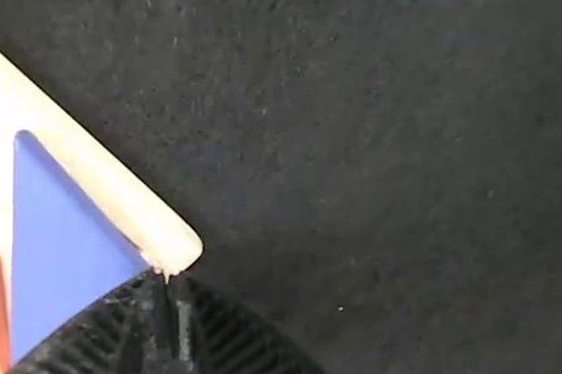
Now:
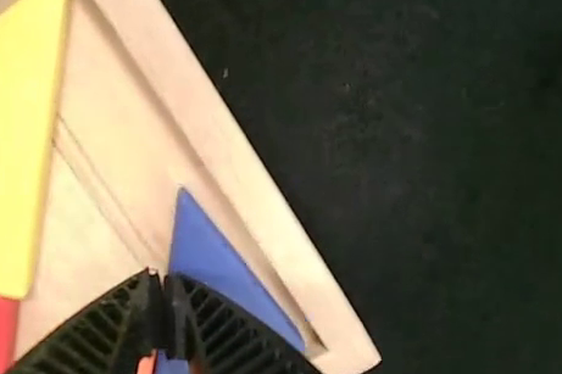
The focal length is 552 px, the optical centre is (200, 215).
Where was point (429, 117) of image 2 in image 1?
out of view
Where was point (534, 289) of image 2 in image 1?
[357, 151]
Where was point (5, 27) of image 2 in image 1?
out of view
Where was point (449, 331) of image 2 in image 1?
[280, 214]
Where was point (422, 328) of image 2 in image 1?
[250, 215]
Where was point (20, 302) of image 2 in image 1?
out of view
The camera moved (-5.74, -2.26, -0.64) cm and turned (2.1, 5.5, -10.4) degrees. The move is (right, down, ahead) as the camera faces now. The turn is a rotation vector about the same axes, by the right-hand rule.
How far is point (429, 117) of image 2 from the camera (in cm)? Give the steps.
Same point in image 1: out of view, so can't triangulate
Depth by eye ≈ 12.2 cm
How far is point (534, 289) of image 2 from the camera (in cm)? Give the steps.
Same point in image 1: (357, 151)
Lens distortion: small
Without the rotation = (357, 151) rotated by (-2.1, -5.5, 10.4) degrees = (308, 196)
Disparity in x = 308 − 534 = -226 px
Pixels from centre = 308 − 200 = 108 px
Depth = (focal length × move right − pixels from centre × move ahead) ÷ disparity = (552 × (-5.74) − 108 × (-0.64)) ÷ (-226) = (-3168.48 − (-69.12)) ÷ (-226) = -3099.36 ÷ (-226) = 13.7 cm
